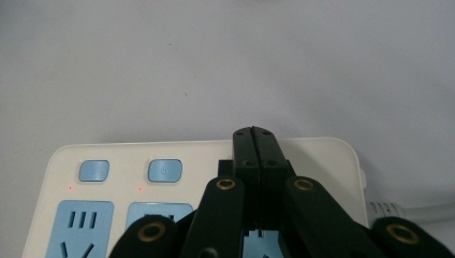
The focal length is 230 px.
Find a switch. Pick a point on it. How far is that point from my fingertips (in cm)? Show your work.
Where the fingertips would meet: at (245, 142), depth ≈ 11.2 cm
Switch: at (164, 169), depth ≈ 11.9 cm
Forward = object depth - fingertip depth = 11.9 - 11.2 = 0.7 cm
Right of the fingertips ≈ -4.1 cm
Down from the fingertips ≈ 1.4 cm
Straight-line distance = √(forward² + right² + down²) = √(0.7² + (-4.1)² + 1.4²) = 4.4 cm
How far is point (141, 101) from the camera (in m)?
0.17
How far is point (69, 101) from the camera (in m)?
0.18
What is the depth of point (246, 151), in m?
0.08
